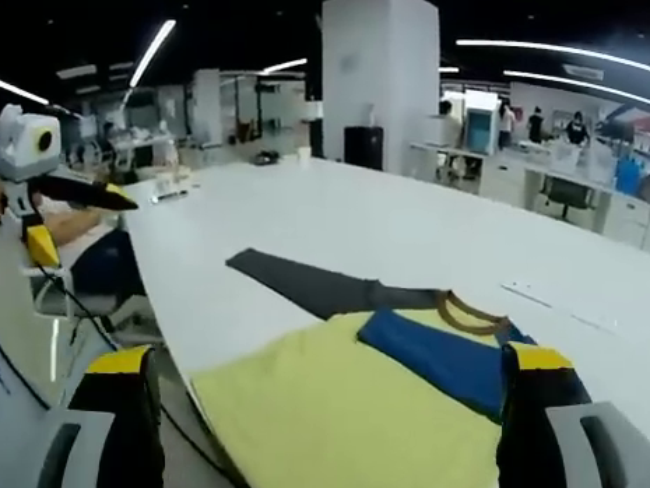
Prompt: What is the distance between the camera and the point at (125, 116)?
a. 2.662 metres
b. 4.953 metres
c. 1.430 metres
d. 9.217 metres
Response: b

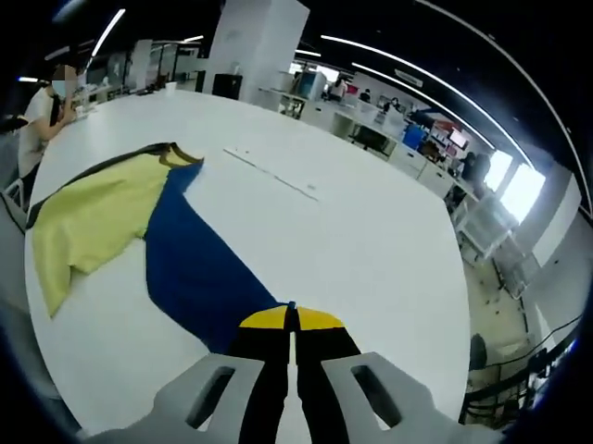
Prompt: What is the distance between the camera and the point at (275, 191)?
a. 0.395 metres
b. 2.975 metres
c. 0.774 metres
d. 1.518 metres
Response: a

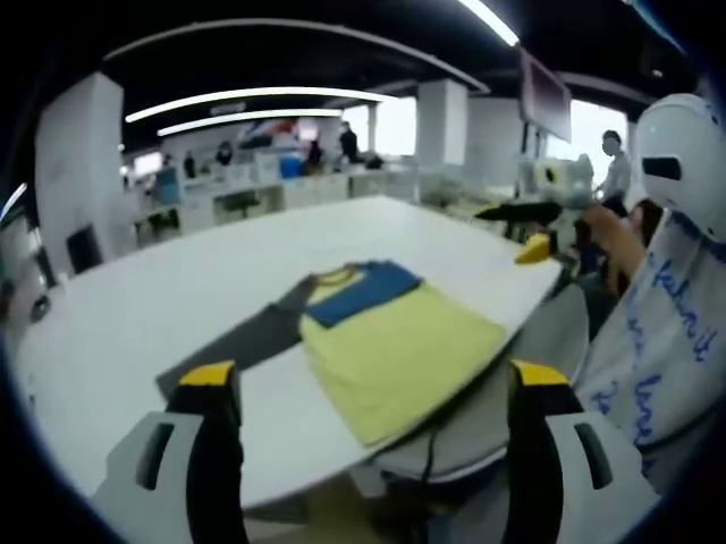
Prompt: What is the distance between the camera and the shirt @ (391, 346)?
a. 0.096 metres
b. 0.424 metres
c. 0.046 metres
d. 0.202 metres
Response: b

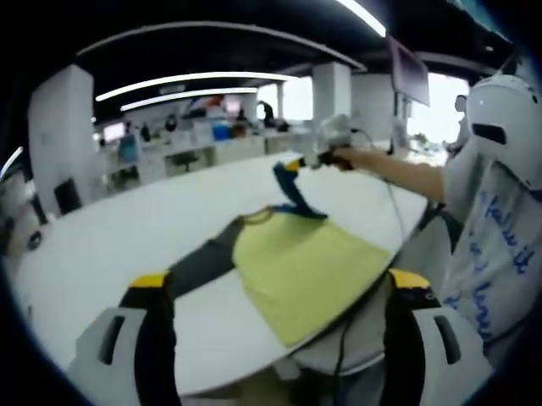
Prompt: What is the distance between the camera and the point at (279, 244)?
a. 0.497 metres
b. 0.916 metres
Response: a

